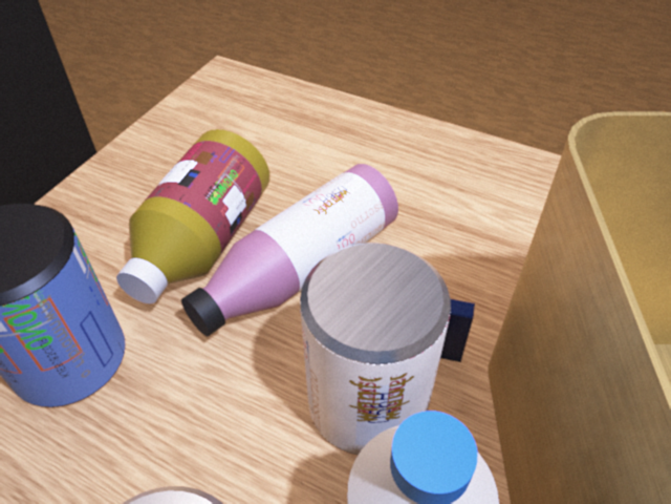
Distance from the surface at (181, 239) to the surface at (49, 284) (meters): 0.103 m
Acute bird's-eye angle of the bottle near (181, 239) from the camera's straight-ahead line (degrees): 22°
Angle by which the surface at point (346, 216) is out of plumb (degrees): 49°
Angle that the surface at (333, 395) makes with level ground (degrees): 90°
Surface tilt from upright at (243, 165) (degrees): 43°
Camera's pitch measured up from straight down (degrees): 42°
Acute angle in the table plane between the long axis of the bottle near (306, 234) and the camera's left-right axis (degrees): 44°
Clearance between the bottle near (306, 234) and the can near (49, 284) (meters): 0.042 m
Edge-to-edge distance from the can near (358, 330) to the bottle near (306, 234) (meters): 0.046 m
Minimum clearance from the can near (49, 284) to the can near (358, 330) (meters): 0.124 m
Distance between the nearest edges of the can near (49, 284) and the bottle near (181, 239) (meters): 0.012 m
